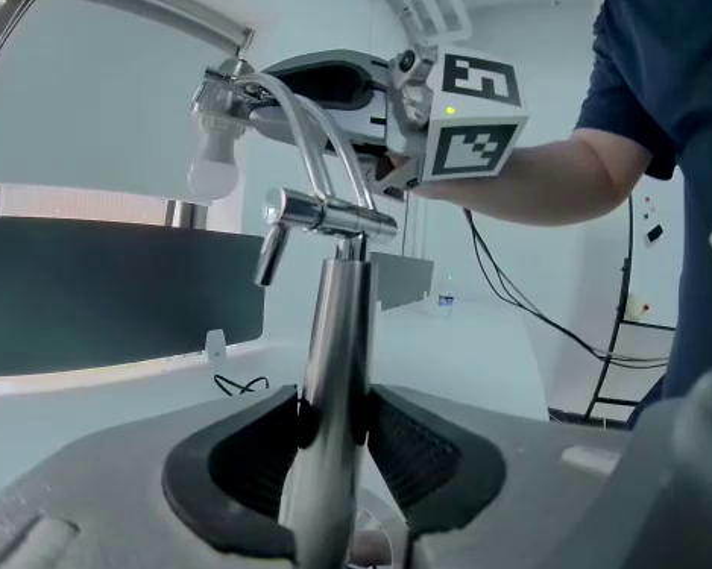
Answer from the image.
[request] Is the point at 164,316 less than 570 mm out from the lens?
[reply] yes
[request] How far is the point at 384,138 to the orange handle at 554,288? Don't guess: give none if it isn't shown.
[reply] none
[request] how far the upright chrome post at 340,345 from the point at 143,210
Don't guess: give none if it isn't shown.
[reply] approx. 858 mm
[request] From the camera, how far is the point at 404,374?
[reply] approx. 525 mm
